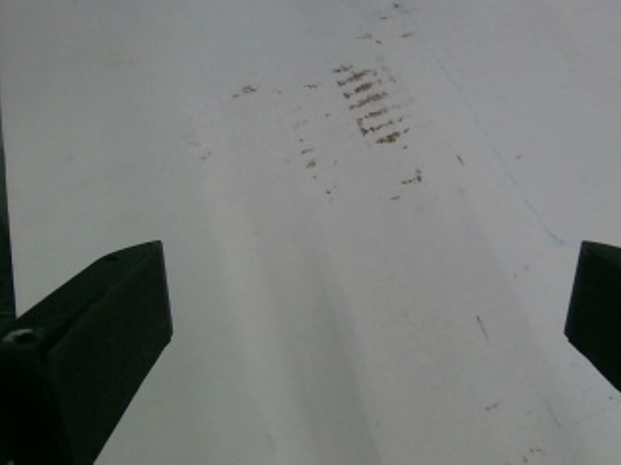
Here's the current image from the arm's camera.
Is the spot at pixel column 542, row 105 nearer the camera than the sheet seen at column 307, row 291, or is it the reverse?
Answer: The sheet seen at column 307, row 291 is closer to the camera.
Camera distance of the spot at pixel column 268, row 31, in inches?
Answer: The camera is 12.4 in from the spot at pixel column 268, row 31.
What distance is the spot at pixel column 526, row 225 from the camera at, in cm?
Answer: 24.8 cm or so.
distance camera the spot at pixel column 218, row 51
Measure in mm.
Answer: About 309 mm from the camera.
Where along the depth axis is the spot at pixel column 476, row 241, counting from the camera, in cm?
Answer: I'd estimate 24.5 cm.
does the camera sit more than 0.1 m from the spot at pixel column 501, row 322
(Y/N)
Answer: Y
